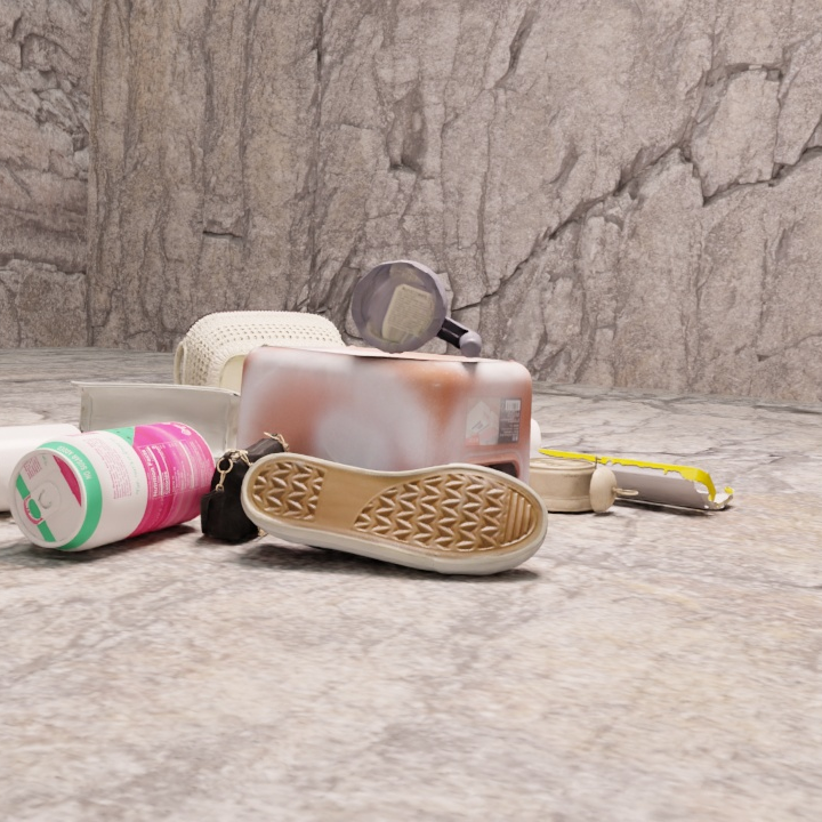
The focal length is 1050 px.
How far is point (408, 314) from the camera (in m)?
0.887
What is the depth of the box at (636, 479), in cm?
114.8
